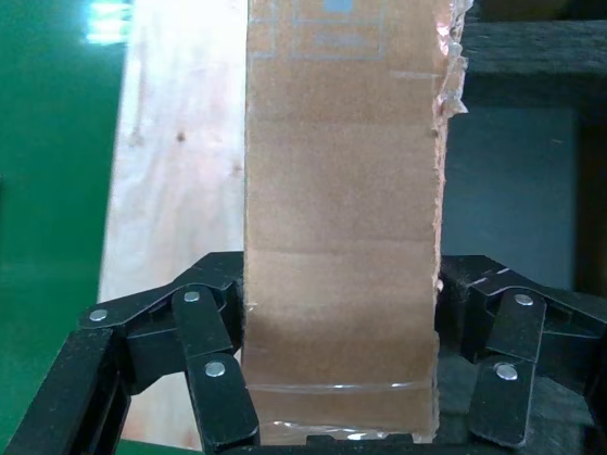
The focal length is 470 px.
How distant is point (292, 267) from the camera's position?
0.129 m

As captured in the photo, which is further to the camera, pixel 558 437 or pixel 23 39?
pixel 23 39

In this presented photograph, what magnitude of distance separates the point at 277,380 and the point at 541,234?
0.354 metres

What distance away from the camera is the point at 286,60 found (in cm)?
12.2

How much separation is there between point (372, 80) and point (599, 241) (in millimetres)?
363

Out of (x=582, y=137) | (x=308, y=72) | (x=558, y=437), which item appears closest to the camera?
(x=308, y=72)

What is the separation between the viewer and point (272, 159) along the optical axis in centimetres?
12.6

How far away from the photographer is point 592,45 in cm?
32.7

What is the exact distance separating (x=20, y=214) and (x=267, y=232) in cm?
41.6

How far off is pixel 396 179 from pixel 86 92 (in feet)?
1.316

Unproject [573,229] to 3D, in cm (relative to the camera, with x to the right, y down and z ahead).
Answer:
(23.4, 0.2, 40.8)

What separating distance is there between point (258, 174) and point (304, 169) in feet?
0.040

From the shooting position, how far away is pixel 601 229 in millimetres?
396

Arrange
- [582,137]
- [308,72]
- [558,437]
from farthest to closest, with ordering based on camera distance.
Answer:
[582,137] → [558,437] → [308,72]

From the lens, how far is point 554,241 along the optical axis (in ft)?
1.349

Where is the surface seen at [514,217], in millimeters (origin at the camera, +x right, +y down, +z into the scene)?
(185, -9, 414)

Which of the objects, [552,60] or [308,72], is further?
[552,60]

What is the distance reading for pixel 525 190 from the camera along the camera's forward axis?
41.3 cm

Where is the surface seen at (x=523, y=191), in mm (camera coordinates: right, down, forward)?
(193, -31, 413)

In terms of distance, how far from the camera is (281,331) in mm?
131

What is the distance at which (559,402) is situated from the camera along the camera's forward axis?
293mm

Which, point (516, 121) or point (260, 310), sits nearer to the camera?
point (260, 310)

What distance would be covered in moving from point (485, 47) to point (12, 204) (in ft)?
1.446
